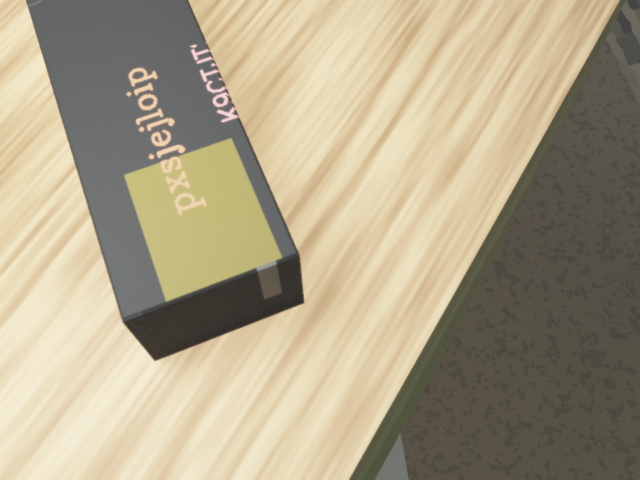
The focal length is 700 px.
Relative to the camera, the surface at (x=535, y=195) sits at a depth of 100.2 centimetres.
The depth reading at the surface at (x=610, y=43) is 202.8 centimetres.
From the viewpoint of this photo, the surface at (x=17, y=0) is 28.9 centimetres away.
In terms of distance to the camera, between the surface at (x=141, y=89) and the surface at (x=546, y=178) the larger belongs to the surface at (x=546, y=178).
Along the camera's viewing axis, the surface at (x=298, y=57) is 27.3 centimetres out.
